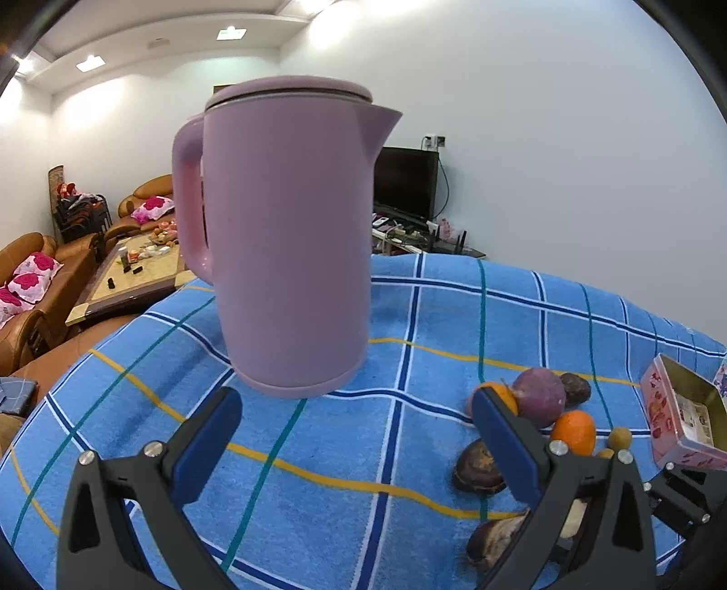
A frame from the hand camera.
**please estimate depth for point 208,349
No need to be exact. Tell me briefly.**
Point 208,349 sits 240 mm from the camera.

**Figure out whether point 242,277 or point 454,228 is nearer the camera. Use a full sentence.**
Out of point 454,228 and point 242,277, closest to the camera is point 242,277.

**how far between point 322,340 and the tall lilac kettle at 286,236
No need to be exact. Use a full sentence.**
The distance separating point 322,340 and the tall lilac kettle at 286,236 is roughly 80 mm.

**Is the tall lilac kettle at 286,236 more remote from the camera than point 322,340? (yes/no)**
No.

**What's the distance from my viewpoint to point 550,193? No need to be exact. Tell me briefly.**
Point 550,193 is at a depth of 1035 mm.

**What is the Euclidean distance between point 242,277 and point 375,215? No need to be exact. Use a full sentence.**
The segment joining point 242,277 and point 375,215 has a length of 1874 mm.

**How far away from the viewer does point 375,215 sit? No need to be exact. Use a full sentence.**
In this image, the depth of point 375,215 is roughly 1911 mm.

